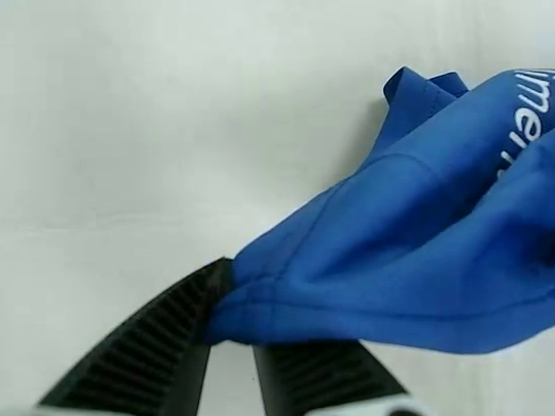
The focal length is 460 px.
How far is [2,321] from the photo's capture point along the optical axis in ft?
1.150

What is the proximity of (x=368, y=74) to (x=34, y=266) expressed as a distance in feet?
0.891

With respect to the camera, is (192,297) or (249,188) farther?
(249,188)

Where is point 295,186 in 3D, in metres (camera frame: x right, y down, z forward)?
(0.011, -0.013, 0.275)

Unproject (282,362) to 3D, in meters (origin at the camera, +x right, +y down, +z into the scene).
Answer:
(0.001, 0.034, 0.101)

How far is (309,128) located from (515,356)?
0.163 metres

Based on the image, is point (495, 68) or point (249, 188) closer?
point (495, 68)

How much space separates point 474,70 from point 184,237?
0.194 metres

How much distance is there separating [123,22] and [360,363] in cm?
28.6

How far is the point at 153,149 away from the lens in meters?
0.302

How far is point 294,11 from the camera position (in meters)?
0.270

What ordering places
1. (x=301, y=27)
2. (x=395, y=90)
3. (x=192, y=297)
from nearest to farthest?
(x=192, y=297), (x=395, y=90), (x=301, y=27)

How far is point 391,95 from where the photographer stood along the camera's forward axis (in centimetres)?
23.6

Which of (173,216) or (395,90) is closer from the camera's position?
(395,90)

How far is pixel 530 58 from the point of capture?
0.236 metres

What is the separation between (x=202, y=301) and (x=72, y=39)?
27.4 centimetres

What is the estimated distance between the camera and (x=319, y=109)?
268 mm

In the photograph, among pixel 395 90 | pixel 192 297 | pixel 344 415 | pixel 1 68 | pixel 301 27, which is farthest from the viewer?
pixel 1 68

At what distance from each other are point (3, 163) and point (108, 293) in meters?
0.131

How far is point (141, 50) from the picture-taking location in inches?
11.87

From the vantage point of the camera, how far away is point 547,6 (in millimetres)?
232

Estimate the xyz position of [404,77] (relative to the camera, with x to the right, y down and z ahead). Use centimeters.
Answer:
(6.0, -6.2, 22.3)

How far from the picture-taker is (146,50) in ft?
0.986
